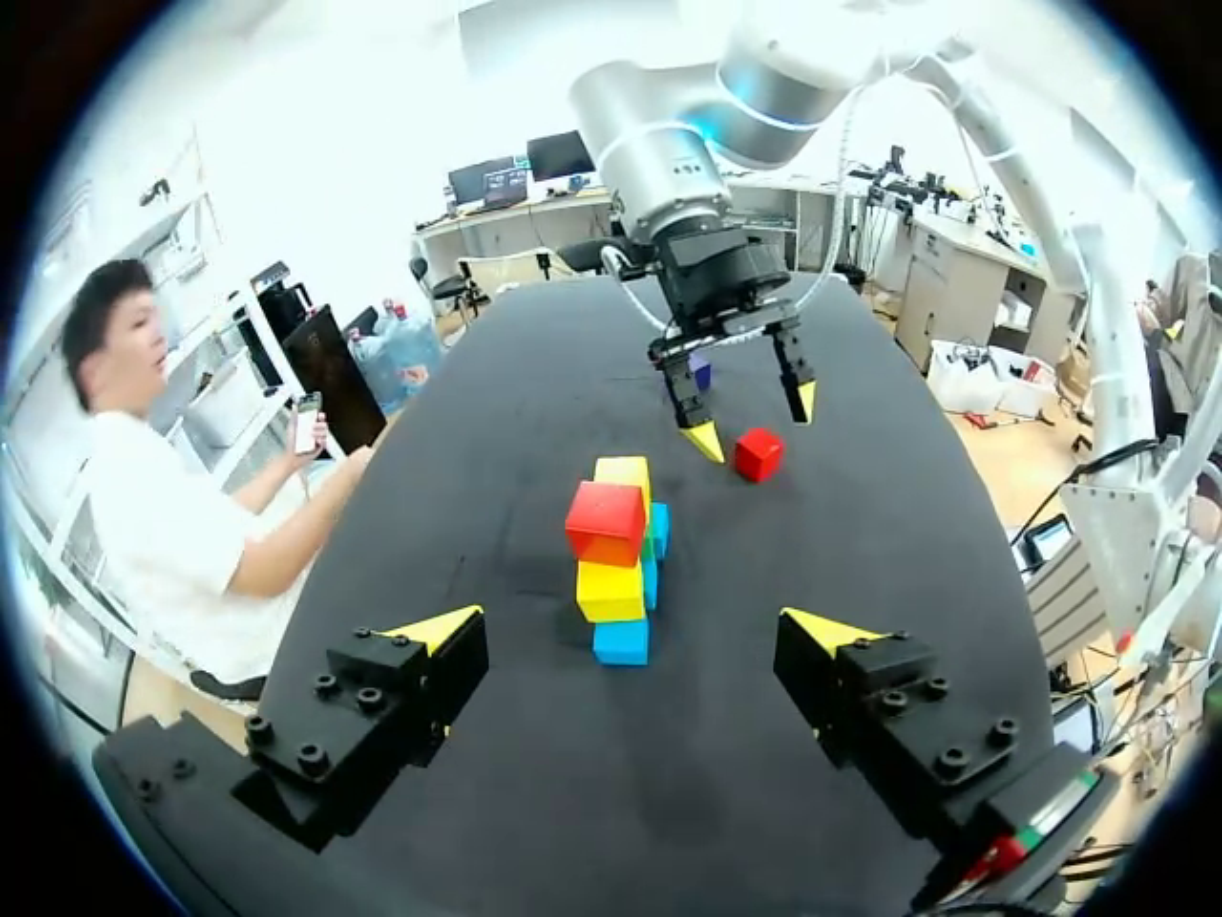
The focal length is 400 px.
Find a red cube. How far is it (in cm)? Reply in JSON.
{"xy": [604, 526], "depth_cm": 17.9}
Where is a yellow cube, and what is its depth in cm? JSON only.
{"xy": [608, 591], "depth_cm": 18.6}
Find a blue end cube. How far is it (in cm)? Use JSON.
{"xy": [621, 644], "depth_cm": 22.3}
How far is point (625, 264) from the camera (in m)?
0.293
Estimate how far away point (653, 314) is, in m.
0.576
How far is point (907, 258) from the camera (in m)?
1.593
